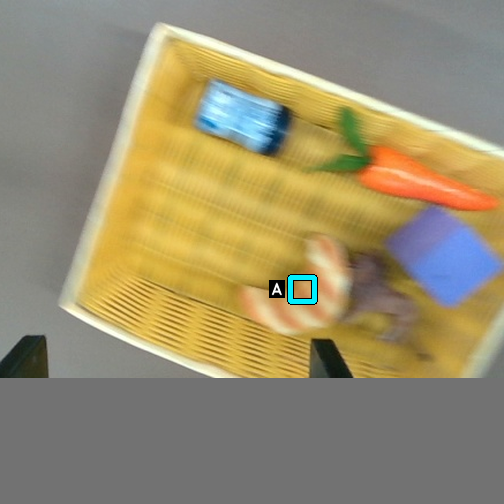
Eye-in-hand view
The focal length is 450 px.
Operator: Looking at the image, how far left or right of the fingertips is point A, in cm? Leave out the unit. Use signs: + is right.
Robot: +10
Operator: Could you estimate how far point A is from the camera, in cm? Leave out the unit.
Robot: 44
